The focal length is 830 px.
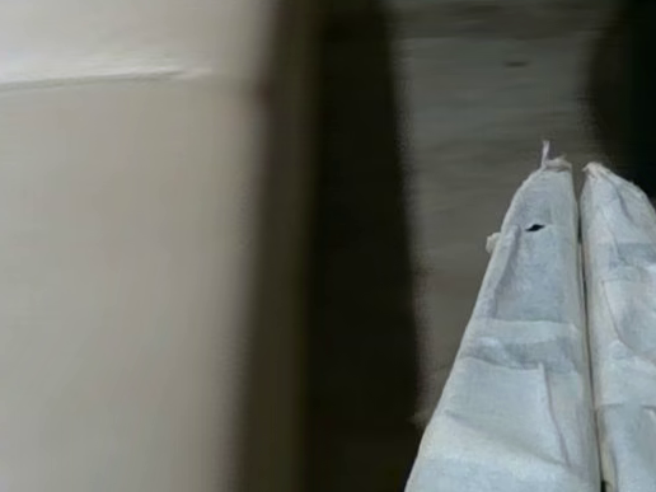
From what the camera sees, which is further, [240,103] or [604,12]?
[604,12]

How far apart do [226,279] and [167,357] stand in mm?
59

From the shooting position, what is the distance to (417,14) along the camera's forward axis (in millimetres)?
1404

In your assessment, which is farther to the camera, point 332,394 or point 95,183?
point 332,394

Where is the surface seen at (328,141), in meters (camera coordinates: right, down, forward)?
(0.005, -0.146, 1.177)

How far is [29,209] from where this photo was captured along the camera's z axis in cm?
48.8

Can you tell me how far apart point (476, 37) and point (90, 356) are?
3.517 ft

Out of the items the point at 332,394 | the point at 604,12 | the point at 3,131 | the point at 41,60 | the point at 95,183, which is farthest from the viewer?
the point at 604,12

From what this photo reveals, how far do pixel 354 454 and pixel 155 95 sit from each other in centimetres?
42.9

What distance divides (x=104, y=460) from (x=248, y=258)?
0.467 feet

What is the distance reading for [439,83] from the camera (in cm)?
126.3

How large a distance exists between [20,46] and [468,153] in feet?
2.143

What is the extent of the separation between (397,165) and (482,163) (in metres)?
0.117

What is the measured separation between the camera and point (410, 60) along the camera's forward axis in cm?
130.9

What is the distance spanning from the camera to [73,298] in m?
0.437

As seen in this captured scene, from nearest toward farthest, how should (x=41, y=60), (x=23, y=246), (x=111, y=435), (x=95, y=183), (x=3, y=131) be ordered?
(x=111, y=435) < (x=23, y=246) < (x=95, y=183) < (x=3, y=131) < (x=41, y=60)

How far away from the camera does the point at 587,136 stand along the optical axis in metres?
1.136

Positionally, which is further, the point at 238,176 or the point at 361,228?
the point at 361,228

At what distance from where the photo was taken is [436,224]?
1.044 meters

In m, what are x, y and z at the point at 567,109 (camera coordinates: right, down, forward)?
(0.356, -0.203, 1.183)

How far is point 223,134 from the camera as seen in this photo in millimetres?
542

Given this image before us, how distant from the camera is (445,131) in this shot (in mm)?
1176

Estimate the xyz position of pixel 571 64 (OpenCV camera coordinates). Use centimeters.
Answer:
(38.8, -29.2, 126.5)
